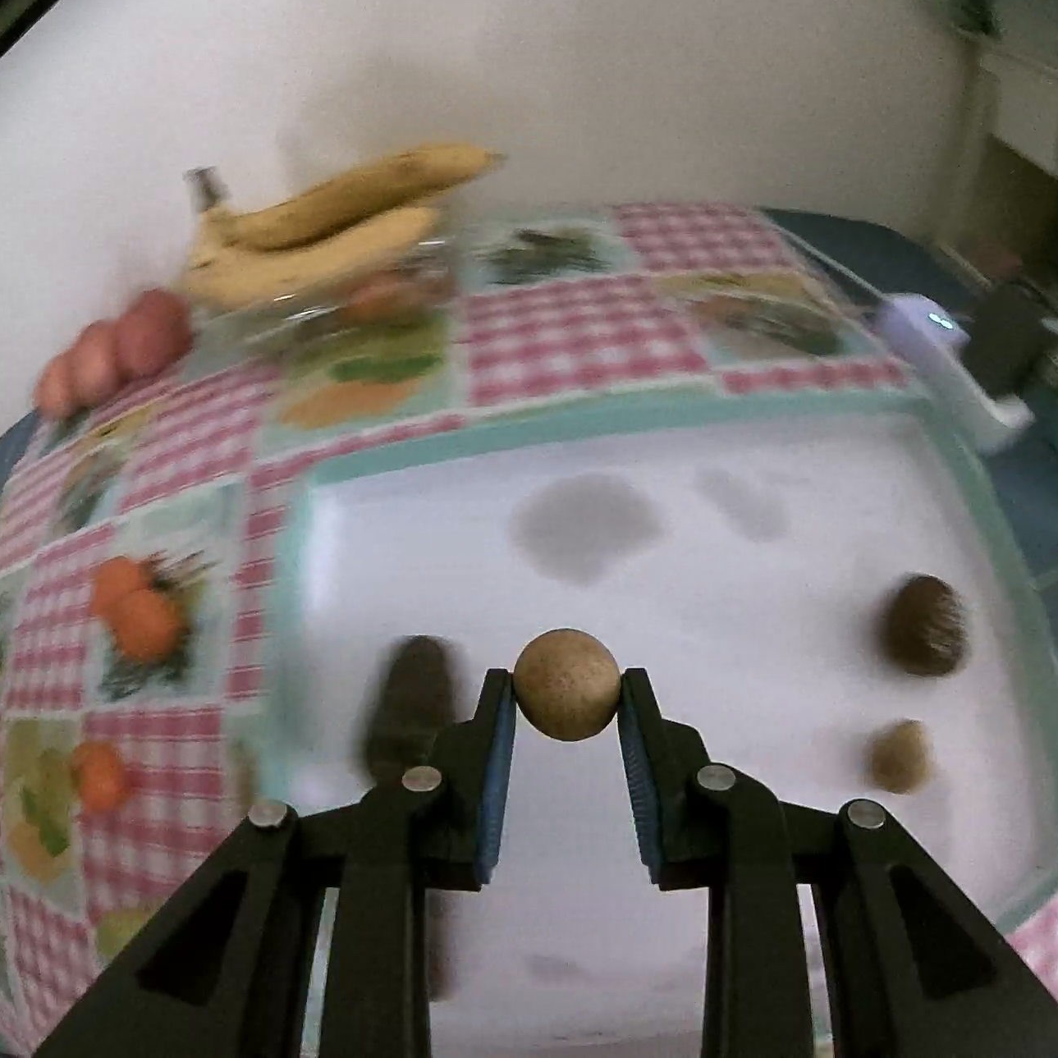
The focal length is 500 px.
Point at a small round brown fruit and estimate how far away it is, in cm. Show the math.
Pixel: (568, 685)
Opposite edges: (547, 632), (589, 738)
Size in pixels = √((589 − 547)² + (738 − 632)²) = 114 px
Physical size ≈ 2.7 cm
Distance = focal length × physical size ÷ size in pixels = 500 × 2.7 ÷ 114 = 11.8 cm
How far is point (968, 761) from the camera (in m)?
0.136
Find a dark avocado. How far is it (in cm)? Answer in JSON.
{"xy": [412, 698], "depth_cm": 14.1}
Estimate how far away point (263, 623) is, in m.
0.190
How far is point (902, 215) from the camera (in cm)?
34.8
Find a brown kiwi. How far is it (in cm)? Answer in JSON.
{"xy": [925, 624], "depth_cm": 13.9}
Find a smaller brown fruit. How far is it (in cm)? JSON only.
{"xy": [900, 755], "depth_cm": 12.7}
